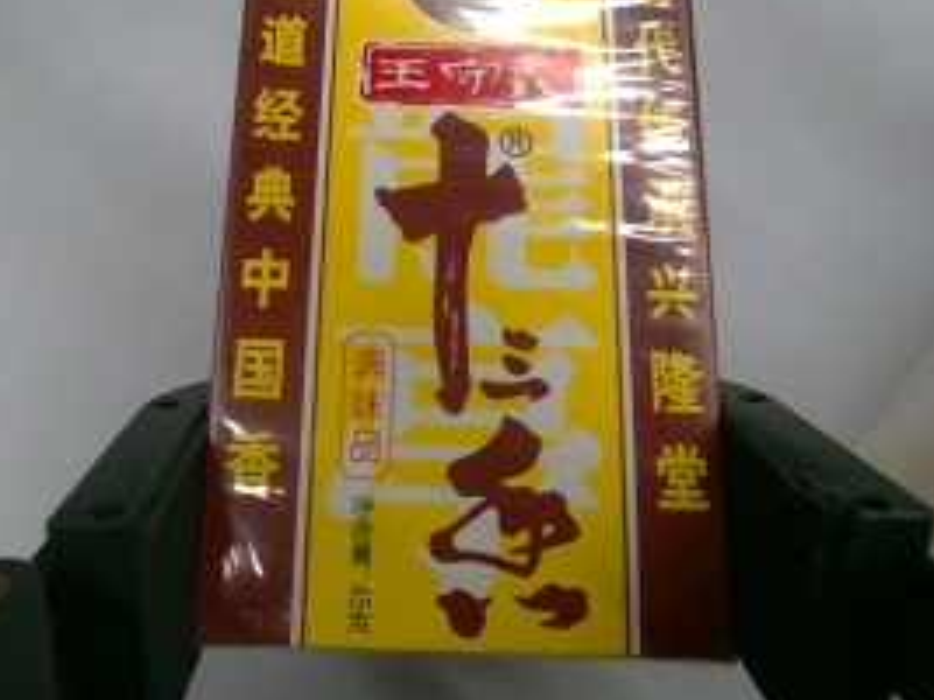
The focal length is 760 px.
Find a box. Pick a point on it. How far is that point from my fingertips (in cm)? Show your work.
Where the fingertips would meet: pixel (447, 419), depth ≈ 11.2 cm
Box: pixel (467, 505), depth ≈ 7.5 cm
Ahead = object depth − fingertip depth = 7.5 − 11.2 = -3.7 cm
Right of the fingertips ≈ -0.1 cm
Down from the fingertips ≈ 0.6 cm
Distance = √(ahead² + right² + down²) = √((-3.7)² + (-0.1)² + 0.6²) = 3.7 cm
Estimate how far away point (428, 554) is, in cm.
7.4
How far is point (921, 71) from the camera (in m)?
0.22
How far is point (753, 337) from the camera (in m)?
0.18
